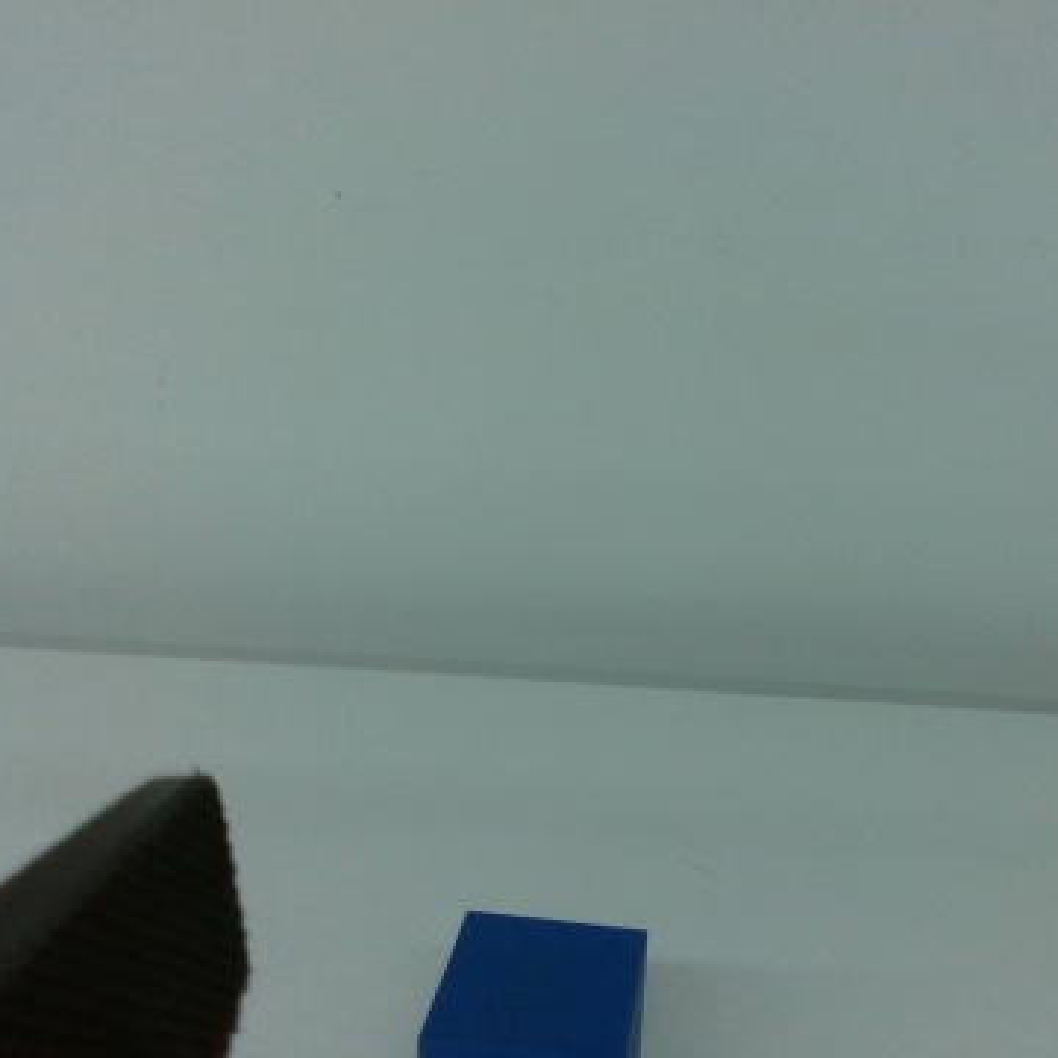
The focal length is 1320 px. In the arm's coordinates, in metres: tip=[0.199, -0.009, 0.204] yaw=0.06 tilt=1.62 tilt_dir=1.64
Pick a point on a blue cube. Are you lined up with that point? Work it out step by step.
Blue cube: pixel (536, 985)
Spot straight below the gripper: below the image
Offset right in the image ≈ -0.029 m
Offset up in the image ≈ 0.212 m
Image right, in the arm's axes = (cos(yaw), sin(yaw)) = (cos(0.06), sin(0.06)) = (0.998, 0.060)
Image up, in the arm's axes = (-sin(yaw), cos(yaw)) = (-0.060, 0.998)
Move = offset right * image right + offset up * image up = -0.029 * (0.998, 0.060) + 0.212 * (-0.060, 0.998) = (-0.042, 0.210) m
New position = tip + move = (0.199, -0.009) + (-0.042, 0.210) = (0.157, 0.201) m
Length of the move = sqrt((-0.042)^2 + 0.210^2) = 0.214 m
Lined up (within 0.02 m)? 0.214 >= 0.02, so no
